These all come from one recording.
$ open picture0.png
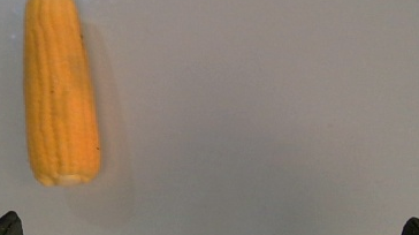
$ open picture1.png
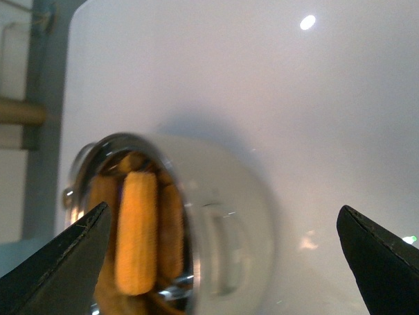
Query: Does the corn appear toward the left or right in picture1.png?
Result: left
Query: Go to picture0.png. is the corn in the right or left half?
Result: left
